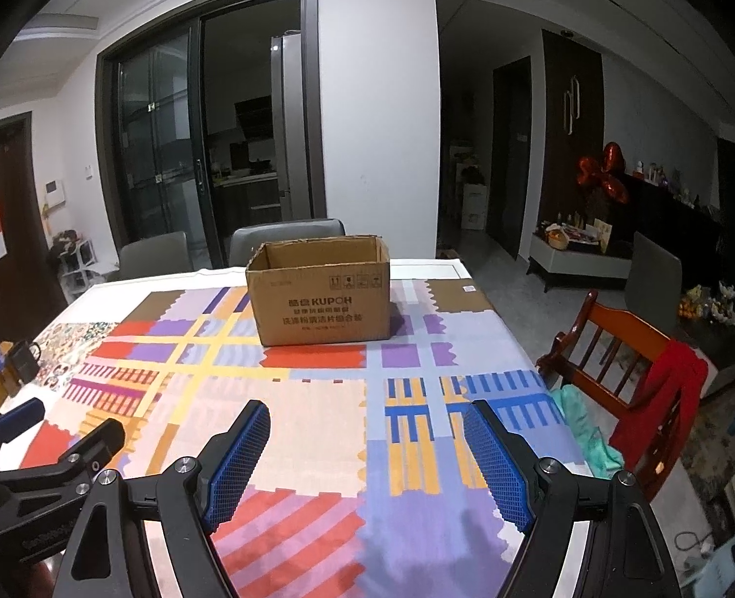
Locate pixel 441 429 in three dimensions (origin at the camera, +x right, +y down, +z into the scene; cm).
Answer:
(9.9, 17.3, 36.7)

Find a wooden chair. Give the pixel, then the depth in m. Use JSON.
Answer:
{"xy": [621, 354], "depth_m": 1.481}

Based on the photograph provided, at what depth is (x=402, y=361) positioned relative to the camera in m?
0.493

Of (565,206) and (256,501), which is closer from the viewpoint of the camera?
(256,501)

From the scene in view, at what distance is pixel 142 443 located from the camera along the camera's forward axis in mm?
325

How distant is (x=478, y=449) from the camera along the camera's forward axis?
98mm

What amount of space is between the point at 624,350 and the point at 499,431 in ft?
7.461

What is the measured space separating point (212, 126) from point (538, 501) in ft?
13.841

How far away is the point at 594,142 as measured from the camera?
1.839m

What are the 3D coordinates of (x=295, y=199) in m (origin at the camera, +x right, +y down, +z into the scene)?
(-0.428, -0.600, 1.717)

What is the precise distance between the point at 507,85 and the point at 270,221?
324.9 centimetres

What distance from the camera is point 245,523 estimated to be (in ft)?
0.814

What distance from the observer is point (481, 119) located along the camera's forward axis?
10.431 ft

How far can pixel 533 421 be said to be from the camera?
0.360m

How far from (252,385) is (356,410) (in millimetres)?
177

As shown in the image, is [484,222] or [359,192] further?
[484,222]

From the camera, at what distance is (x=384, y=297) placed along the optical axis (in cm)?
49.5

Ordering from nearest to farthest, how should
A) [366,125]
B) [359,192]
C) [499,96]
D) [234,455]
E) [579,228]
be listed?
[234,455], [366,125], [359,192], [579,228], [499,96]
